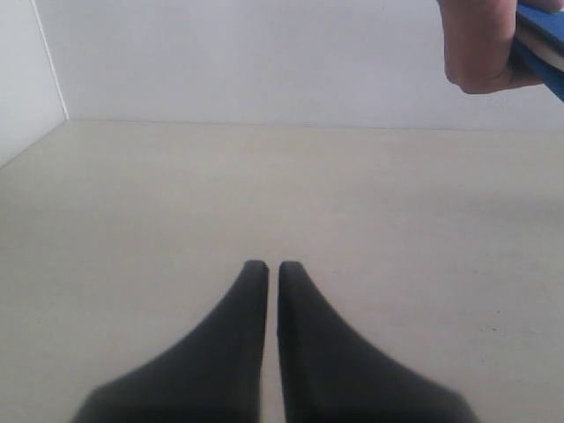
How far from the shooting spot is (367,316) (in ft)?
1.219

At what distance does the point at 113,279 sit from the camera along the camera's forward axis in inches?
16.82

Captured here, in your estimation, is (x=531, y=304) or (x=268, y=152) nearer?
(x=531, y=304)

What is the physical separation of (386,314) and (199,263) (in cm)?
18.8

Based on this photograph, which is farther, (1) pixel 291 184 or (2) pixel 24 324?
(1) pixel 291 184

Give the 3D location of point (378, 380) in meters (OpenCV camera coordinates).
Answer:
(0.014, 0.026, 0.061)

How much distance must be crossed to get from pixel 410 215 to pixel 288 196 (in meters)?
0.145

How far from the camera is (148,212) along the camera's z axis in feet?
1.723

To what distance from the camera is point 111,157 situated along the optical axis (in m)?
0.659

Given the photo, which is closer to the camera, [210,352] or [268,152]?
[210,352]

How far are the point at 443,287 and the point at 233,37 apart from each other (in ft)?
1.516

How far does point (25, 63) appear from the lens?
26.83 inches

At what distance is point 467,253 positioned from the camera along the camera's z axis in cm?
43.5

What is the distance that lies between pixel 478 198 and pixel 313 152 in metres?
0.232

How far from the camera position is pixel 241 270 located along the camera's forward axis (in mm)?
424

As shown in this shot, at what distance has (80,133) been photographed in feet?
2.428

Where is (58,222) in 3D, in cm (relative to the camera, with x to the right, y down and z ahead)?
(-26.2, 3.6, 51.7)
